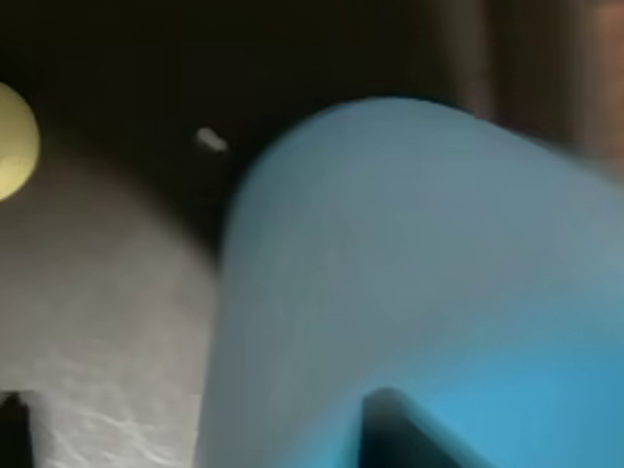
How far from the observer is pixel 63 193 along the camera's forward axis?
0.432 ft

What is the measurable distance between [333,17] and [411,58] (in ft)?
0.060

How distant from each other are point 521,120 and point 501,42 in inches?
0.68

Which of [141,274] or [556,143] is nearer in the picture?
[141,274]

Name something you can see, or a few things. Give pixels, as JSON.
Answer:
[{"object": "light blue cup", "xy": [549, 303]}]

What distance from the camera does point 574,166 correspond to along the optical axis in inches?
6.78

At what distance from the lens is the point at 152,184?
137mm

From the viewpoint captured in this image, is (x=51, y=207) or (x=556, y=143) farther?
(x=556, y=143)

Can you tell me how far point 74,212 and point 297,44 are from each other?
0.172ft

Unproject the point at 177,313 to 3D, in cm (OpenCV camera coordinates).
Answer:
(-2.6, 1.5, 14.5)

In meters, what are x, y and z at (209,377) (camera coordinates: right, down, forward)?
(-0.021, 0.028, 0.150)

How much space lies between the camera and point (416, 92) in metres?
0.152

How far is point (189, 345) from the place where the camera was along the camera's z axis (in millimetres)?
148

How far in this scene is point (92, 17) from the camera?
126 mm

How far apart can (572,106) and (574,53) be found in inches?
0.44

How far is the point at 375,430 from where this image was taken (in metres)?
0.083

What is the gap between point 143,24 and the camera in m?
0.129

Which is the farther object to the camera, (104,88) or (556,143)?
(556,143)
